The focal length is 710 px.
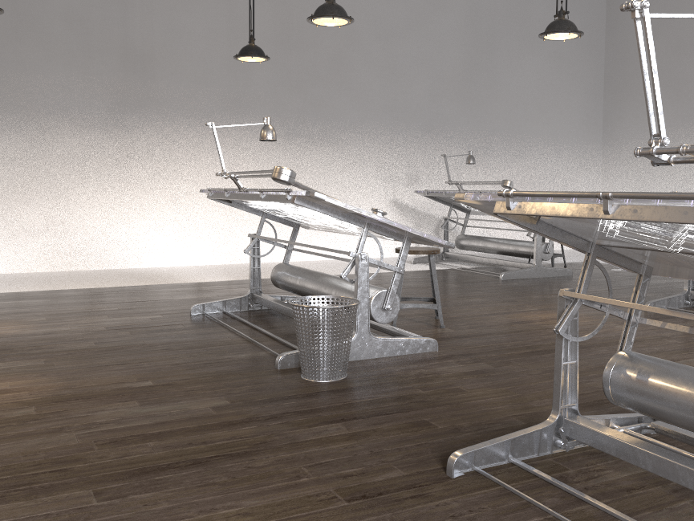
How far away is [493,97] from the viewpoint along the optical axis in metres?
10.3

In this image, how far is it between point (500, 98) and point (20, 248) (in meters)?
6.74

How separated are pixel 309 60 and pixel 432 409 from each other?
6.78 m

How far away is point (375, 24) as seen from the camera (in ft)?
30.6

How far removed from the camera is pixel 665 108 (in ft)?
33.6

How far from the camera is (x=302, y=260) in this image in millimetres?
9162

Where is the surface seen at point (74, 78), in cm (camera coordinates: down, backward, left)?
(-199, -773, 298)

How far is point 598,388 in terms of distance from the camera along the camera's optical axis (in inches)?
132

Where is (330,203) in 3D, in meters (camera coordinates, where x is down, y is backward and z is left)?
(-0.29, -3.56, 0.08)

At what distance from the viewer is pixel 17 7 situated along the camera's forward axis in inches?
292

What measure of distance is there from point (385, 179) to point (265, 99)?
77.8 inches

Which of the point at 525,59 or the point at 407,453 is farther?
the point at 525,59

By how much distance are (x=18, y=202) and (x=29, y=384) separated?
487 centimetres

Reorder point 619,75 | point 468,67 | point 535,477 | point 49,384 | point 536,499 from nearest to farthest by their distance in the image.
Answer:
point 536,499, point 535,477, point 49,384, point 468,67, point 619,75

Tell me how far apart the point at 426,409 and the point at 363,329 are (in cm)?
92

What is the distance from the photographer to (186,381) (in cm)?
342

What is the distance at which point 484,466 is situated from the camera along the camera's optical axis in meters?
2.38

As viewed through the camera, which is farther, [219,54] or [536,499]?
[219,54]

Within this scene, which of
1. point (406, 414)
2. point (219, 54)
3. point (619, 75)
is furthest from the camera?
point (619, 75)

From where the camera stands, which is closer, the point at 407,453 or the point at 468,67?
the point at 407,453

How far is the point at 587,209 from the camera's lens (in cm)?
187

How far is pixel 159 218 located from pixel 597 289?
4885mm

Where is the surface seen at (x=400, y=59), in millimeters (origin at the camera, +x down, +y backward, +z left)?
(-2732, -9543, -729)
